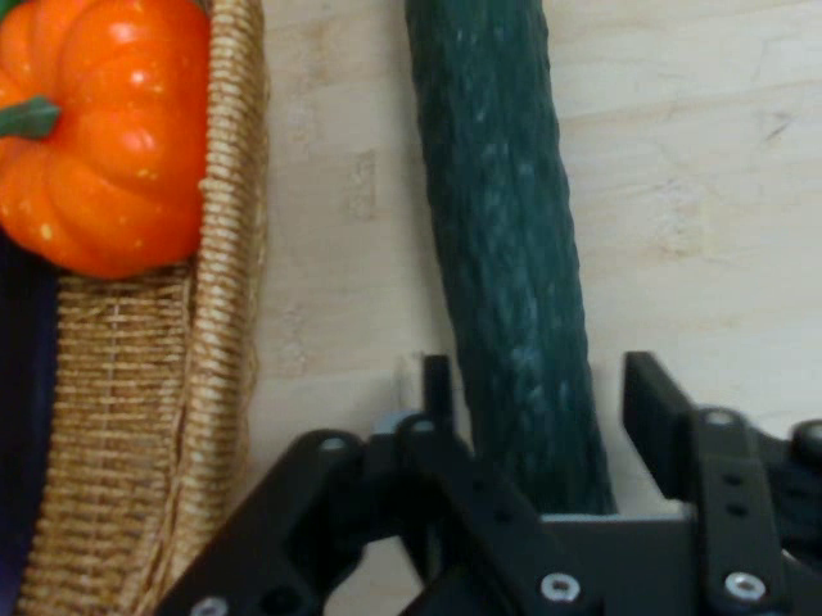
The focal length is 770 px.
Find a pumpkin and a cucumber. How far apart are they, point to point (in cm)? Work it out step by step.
Pumpkin: pixel (111, 143), depth ≈ 19.8 cm
Cucumber: pixel (501, 256), depth ≈ 19.5 cm
Gap in the image plane ≈ 10.3 cm
Depth gap = 19.8 − 19.5 = 0.3 cm
Straight-line distance = √(gap in the image plane² + depth gap²) = √(10.3² + 0.3²) = 10.3 cm
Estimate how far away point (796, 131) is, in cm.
22.7
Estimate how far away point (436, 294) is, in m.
0.24
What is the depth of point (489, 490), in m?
0.12
